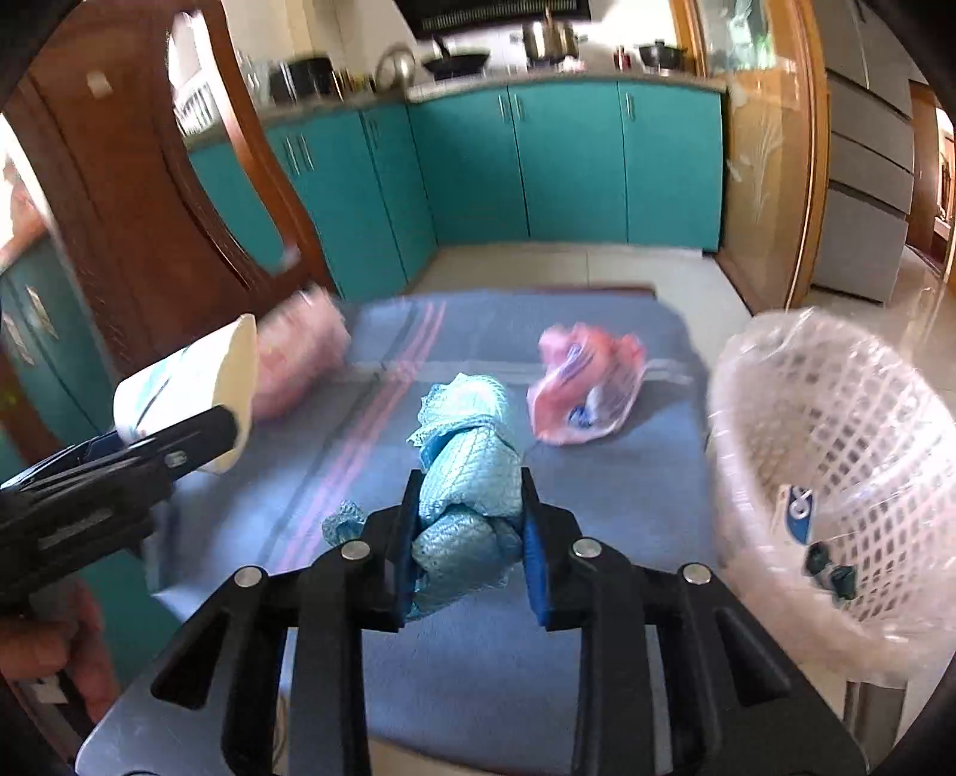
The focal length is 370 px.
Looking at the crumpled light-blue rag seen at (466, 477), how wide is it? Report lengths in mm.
approximately 29 mm
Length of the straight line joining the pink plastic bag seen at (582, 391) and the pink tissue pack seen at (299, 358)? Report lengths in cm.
approximately 21.0 cm
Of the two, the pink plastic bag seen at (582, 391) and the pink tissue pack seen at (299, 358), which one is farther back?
the pink tissue pack
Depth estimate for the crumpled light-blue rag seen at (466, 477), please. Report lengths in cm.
approximately 9.8 cm
